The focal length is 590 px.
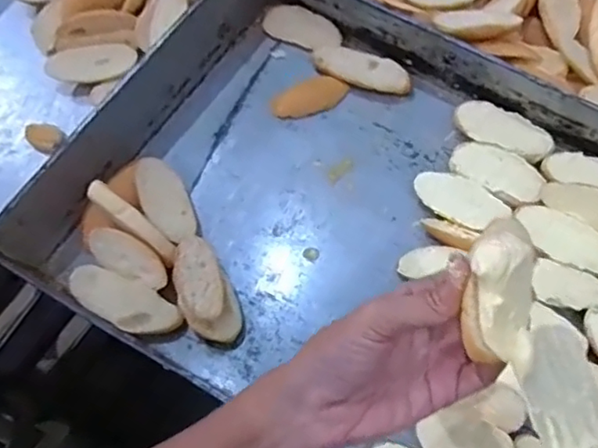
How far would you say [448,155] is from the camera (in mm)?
544

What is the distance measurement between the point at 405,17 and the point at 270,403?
38.3cm

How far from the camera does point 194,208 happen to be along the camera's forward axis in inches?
21.90

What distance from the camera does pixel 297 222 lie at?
542 millimetres

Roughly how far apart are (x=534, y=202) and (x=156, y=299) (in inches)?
13.06

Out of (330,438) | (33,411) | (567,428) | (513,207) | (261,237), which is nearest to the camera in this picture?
(567,428)

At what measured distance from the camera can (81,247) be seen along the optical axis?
56.5 cm

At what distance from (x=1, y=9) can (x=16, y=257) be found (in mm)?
306

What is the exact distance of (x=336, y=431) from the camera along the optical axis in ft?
0.96

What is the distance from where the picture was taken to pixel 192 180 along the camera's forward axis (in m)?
0.58

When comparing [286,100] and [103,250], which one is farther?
[286,100]

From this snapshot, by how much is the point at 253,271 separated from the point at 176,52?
215 mm

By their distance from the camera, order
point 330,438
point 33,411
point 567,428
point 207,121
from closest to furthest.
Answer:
point 567,428 < point 330,438 < point 207,121 < point 33,411

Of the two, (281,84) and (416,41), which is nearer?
(416,41)

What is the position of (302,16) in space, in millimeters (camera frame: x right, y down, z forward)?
(9, -199, 622)

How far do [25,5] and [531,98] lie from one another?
1.713 feet

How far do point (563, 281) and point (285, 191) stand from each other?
0.26 meters

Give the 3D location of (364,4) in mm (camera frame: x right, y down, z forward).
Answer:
(64, -196, 566)

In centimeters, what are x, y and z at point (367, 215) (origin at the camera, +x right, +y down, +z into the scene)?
(6.4, -0.7, 53.3)

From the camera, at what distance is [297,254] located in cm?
52.5

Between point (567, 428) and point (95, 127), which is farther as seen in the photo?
point (95, 127)

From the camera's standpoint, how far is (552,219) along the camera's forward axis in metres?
0.48

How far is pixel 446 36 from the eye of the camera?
0.53 metres
